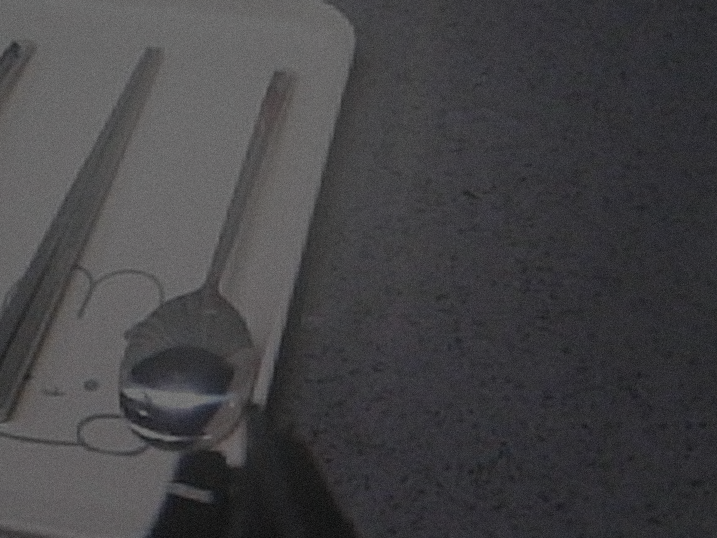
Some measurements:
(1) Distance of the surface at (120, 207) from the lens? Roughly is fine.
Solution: 40 cm from the camera.
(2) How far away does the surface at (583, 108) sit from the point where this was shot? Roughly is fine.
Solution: Approximately 46 cm.
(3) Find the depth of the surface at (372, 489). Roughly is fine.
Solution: Approximately 32 cm.
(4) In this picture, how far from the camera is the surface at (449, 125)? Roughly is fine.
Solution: Estimated at 45 cm.
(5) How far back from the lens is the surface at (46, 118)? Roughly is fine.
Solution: It's about 43 cm away.
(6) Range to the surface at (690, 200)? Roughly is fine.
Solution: Its depth is about 42 cm.
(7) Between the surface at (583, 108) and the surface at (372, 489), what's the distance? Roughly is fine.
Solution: Somewhere around 20 cm.
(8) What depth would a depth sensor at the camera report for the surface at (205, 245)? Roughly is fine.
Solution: Looks like 39 cm.
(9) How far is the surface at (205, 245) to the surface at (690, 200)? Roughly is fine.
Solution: Just about 16 cm.
